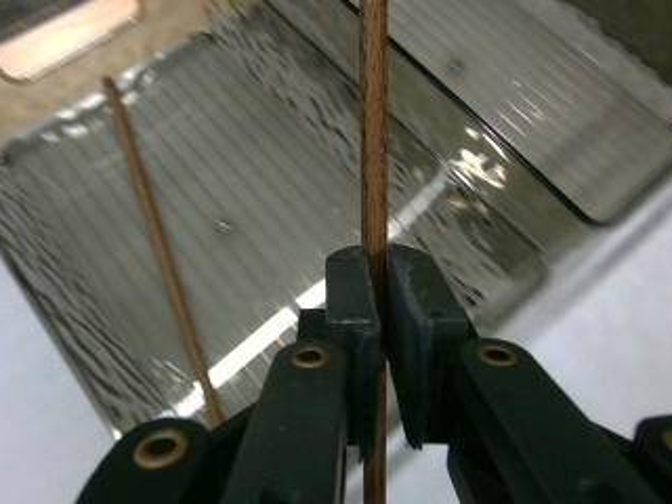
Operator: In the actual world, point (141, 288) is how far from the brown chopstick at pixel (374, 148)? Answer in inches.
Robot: 7.5
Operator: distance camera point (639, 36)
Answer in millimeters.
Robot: 293
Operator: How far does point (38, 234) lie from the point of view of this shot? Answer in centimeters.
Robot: 22.6
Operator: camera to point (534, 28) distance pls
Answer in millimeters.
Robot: 306
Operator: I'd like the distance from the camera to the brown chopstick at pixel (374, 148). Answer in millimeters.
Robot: 89
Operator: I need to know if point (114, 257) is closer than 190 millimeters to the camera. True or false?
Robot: false
